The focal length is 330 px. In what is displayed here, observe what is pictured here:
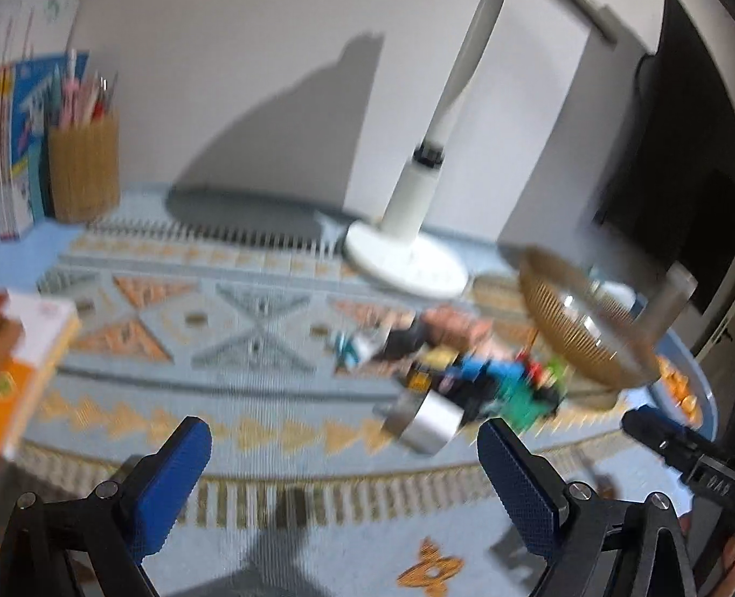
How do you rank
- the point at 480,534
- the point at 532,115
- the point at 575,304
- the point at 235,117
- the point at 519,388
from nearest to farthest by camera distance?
the point at 480,534 < the point at 519,388 < the point at 235,117 < the point at 532,115 < the point at 575,304

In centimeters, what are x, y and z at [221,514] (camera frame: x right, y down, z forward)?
(-7.1, 10.7, 12.8)

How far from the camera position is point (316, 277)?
0.32 m

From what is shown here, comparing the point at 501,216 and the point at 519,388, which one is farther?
the point at 501,216

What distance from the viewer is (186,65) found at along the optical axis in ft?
0.92

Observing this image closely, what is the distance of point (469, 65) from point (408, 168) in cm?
14.9

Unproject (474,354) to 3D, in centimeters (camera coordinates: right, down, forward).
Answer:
(9.9, 5.0, 29.1)

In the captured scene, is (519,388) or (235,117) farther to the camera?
(235,117)

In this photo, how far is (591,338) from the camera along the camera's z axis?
0.28 m

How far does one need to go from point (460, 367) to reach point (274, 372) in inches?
5.61

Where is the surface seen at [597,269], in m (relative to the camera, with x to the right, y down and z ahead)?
(0.497, -0.073, 0.589)

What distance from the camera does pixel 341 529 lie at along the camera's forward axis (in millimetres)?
143

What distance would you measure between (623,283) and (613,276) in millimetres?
72

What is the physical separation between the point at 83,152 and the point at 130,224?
0.11 meters

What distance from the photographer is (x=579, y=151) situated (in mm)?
448

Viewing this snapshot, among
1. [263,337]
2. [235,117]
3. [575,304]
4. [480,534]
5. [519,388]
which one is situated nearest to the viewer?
[480,534]

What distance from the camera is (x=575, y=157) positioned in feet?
1.49

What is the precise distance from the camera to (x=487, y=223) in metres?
0.51

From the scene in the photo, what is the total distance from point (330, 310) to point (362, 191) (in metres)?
0.23

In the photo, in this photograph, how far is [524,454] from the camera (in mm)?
81

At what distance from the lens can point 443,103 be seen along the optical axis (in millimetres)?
320

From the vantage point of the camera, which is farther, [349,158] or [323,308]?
[349,158]

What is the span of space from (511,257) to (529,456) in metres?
0.53
